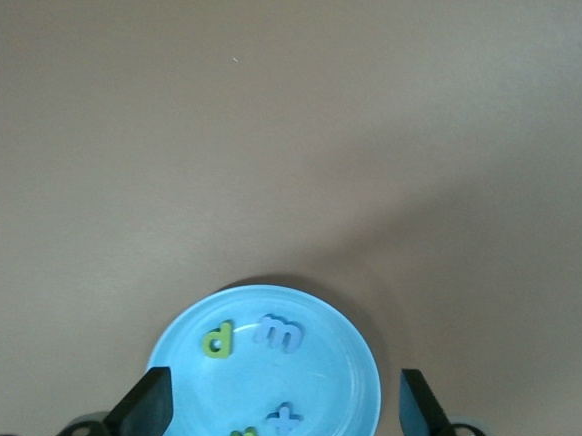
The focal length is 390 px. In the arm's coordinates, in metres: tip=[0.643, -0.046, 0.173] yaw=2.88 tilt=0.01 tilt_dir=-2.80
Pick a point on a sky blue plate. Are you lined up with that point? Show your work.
Sky blue plate: at (279, 404)
Spot straight below the gripper: (296, 302)
Error right in the picture ≈ -0.019 m
Error up in the picture ≈ -0.097 m
Picture right, in the arm's axes = (cos(yaw), sin(yaw)) = (cos(2.88), sin(2.88)) = (-0.966, 0.259)
Picture up, in the arm's axes = (-sin(yaw), cos(yaw)) = (-0.259, -0.966)
Move = error right × picture right + error up × picture up = -0.019 × (-0.966, 0.259) + (-0.097) × (-0.259, -0.966) = (0.043, 0.089) m
Goal = tip + move = (0.643, -0.046) + (0.043, 0.089) = (0.686, 0.043) m
Distance to move = √(0.043² + 0.089²) = 0.099 m
Lined up (within 0.02 m)? 0.099 ≥ 0.02, so no
